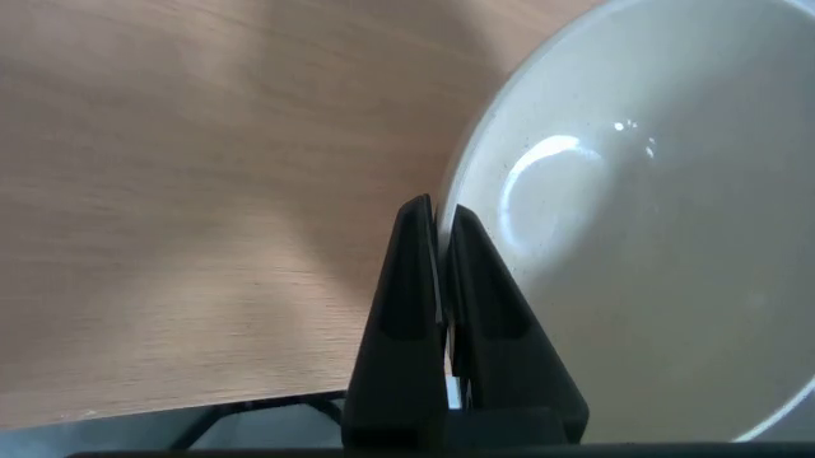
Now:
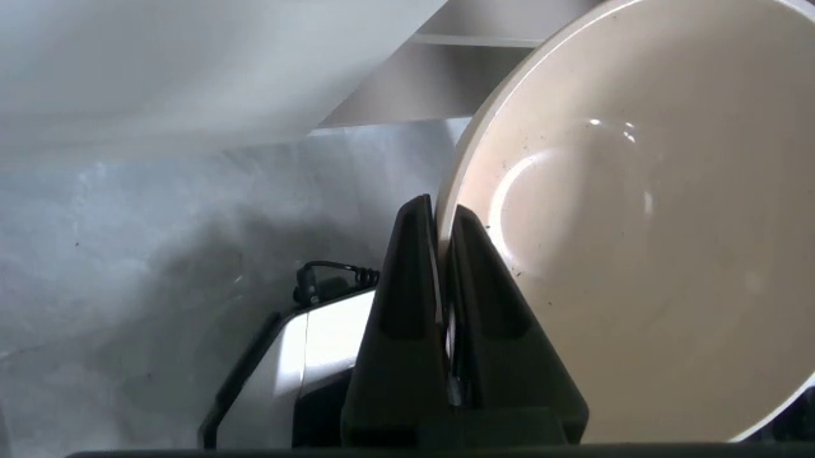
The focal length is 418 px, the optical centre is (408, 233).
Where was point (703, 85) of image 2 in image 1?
out of view
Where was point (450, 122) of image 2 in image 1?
hidden
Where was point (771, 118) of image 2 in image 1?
out of view
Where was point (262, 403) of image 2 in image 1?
out of view
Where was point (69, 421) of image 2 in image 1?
out of view
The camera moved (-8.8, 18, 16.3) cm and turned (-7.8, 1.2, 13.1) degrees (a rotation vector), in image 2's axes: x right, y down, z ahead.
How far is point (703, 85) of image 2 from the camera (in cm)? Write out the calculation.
Same point in image 1: out of view, so can't triangulate
Estimated depth: about 13.5 cm
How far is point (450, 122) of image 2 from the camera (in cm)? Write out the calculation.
Same point in image 1: hidden, so can't triangulate
Estimated depth: about 89.8 cm
